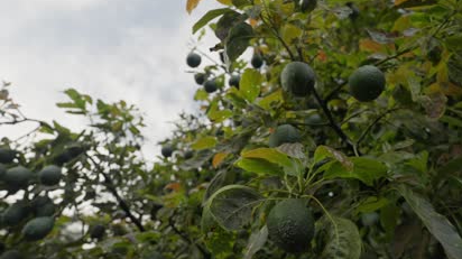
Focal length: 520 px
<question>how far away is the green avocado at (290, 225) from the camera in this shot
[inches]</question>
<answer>29</answer>
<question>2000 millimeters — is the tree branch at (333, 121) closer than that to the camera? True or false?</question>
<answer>True.</answer>
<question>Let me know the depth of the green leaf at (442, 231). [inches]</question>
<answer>29</answer>
